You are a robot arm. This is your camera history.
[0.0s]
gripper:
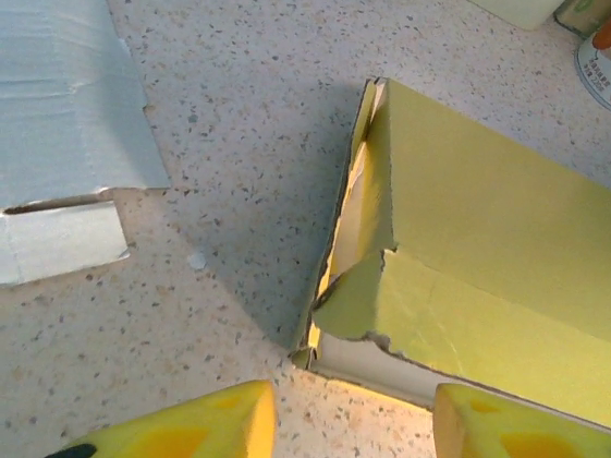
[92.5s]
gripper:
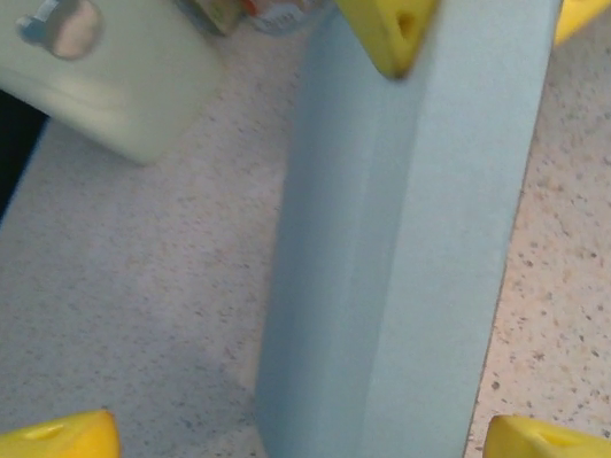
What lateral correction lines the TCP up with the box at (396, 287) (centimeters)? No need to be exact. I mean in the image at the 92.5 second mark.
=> 2 centimeters to the right to line up with the box at (396, 287).
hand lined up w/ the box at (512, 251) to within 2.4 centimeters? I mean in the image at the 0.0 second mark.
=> nope
